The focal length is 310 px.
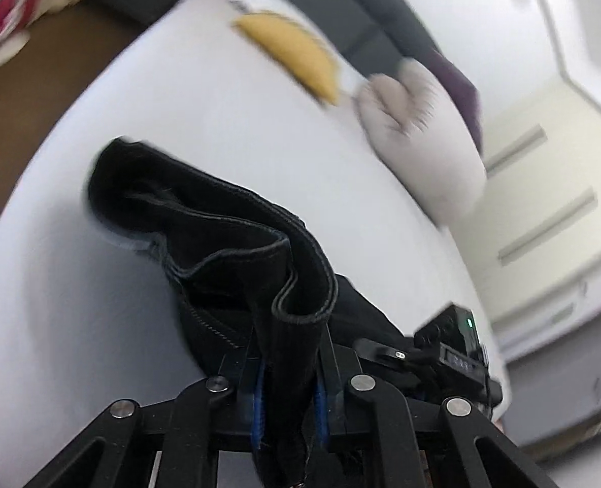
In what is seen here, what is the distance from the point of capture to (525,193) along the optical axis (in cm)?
238.2

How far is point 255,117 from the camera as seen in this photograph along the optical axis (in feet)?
1.811

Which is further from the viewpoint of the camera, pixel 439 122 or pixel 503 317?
pixel 503 317

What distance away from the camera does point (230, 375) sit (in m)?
0.079

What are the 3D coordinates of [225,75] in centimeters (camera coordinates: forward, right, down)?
(55.8, -15.1, -34.3)

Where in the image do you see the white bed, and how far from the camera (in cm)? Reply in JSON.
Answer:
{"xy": [197, 108], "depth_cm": 41.8}

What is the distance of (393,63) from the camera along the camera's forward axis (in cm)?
200.9

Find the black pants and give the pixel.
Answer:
(218, 240)

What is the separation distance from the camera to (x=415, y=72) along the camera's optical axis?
4.491 feet

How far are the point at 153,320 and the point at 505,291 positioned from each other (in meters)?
2.996

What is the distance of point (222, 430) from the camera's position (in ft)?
0.201

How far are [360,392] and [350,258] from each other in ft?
1.532

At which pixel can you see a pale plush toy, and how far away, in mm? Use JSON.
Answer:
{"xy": [415, 134], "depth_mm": 1158}

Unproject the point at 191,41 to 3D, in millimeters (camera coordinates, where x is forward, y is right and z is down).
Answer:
(535, -229, -429)

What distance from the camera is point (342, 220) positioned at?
594 millimetres

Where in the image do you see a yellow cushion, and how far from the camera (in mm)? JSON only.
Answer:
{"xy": [294, 53], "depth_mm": 949}

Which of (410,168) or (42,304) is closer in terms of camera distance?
(42,304)

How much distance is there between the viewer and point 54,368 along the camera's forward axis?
5.43 inches

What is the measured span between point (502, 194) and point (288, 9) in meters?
2.435

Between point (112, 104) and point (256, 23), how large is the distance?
32.84 inches

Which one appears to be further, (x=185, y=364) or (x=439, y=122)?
(x=439, y=122)
